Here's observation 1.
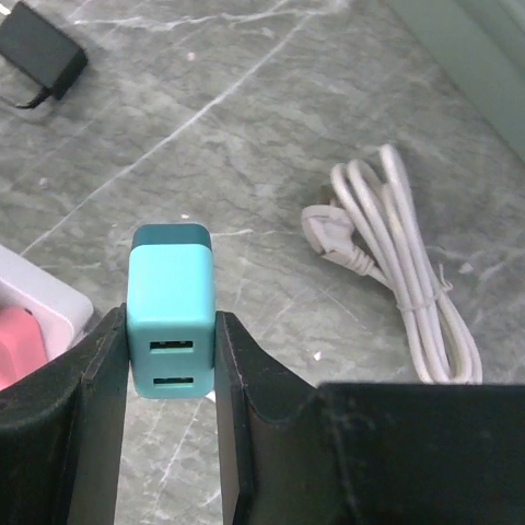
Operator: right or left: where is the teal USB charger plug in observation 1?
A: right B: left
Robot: B
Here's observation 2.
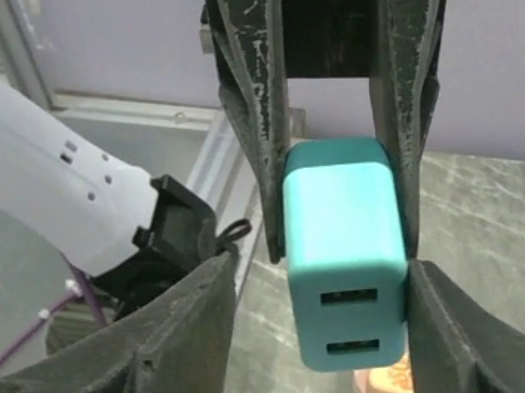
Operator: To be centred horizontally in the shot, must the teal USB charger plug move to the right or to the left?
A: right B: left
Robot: B
